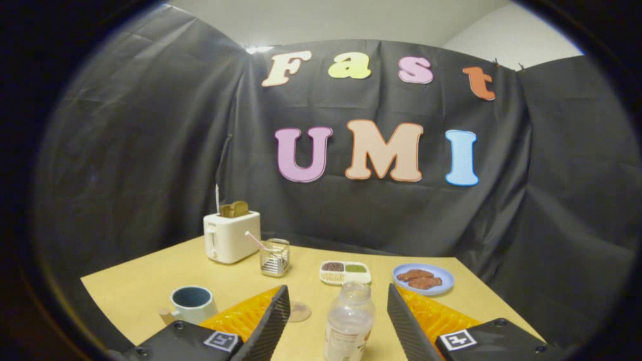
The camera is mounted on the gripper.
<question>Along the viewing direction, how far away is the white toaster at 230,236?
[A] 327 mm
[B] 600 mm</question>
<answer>B</answer>
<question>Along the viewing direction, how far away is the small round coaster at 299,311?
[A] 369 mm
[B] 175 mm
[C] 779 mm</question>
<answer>A</answer>
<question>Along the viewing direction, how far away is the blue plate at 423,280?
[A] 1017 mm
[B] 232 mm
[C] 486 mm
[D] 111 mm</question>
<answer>C</answer>
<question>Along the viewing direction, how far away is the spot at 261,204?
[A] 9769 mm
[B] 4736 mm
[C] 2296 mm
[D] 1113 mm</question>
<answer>D</answer>
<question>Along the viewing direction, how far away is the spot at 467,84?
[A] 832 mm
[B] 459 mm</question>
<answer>A</answer>
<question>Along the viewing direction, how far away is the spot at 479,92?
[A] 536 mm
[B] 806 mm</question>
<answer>B</answer>
